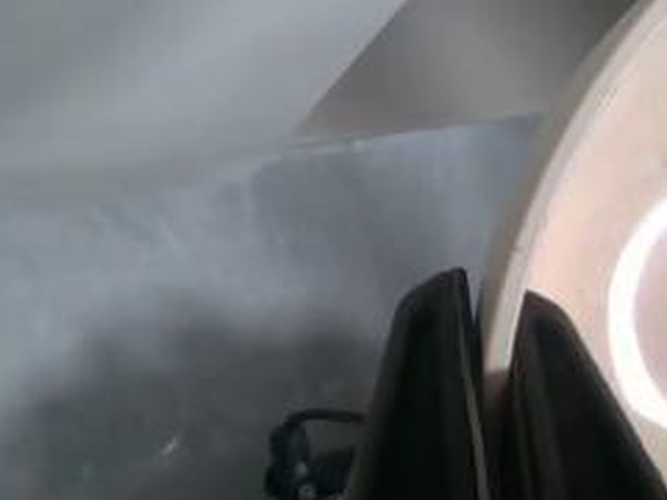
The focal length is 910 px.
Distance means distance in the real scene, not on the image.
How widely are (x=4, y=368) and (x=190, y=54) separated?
45.0cm

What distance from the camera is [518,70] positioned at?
71.3 centimetres

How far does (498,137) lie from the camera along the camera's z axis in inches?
33.92

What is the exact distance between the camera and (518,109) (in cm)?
71.1

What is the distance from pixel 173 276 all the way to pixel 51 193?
0.251 m

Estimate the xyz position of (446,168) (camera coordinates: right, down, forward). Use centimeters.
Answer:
(10.4, -7.4, 84.4)

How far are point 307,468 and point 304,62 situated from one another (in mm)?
273

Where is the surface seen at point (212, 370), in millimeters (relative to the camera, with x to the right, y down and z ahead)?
(-100, 101, 762)

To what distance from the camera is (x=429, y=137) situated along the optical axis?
0.840 metres

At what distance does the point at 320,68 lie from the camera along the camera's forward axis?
40.6 cm

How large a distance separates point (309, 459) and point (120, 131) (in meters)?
0.246

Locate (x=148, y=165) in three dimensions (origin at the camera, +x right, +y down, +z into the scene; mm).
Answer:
(-100, -45, 515)

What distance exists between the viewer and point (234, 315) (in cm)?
77.4

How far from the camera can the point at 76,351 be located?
0.733 meters

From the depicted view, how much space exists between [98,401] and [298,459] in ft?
0.767

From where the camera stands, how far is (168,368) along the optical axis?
0.751 meters

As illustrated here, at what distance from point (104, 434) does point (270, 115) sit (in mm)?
370

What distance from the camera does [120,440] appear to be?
0.732 meters
